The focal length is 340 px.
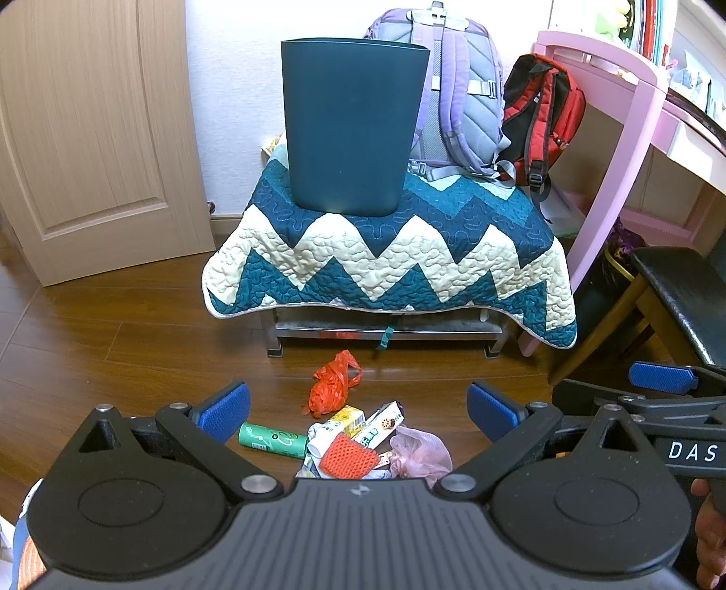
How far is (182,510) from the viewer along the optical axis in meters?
0.046

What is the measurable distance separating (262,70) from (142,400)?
36.18 inches

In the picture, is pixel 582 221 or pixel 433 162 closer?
pixel 433 162

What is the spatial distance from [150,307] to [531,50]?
4.442 feet

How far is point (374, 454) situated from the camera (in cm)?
56.2

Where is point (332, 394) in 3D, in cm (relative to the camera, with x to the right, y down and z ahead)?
(-5.7, 19.6, 70.9)

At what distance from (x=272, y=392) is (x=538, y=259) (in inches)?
25.19

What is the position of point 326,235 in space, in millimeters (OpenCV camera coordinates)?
(-54, -109, 548)

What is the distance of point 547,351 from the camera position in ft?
2.840

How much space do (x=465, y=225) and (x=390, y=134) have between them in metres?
0.221

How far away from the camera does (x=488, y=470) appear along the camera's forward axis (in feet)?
0.205

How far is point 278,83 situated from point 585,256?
883mm

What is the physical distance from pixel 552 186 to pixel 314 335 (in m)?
0.885

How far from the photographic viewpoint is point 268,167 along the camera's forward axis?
2.275 ft

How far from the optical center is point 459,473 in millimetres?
63

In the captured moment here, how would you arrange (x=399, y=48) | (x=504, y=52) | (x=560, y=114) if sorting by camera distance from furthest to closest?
(x=504, y=52) > (x=560, y=114) > (x=399, y=48)

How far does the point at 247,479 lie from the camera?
0.199ft

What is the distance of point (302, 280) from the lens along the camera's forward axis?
0.628 m

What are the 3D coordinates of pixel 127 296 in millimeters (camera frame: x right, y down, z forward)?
(-741, -19, 901)

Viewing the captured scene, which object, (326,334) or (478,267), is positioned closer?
(478,267)

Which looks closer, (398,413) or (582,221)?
(398,413)

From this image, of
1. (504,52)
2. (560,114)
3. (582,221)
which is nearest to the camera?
(560,114)

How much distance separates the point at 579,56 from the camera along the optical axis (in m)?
0.515
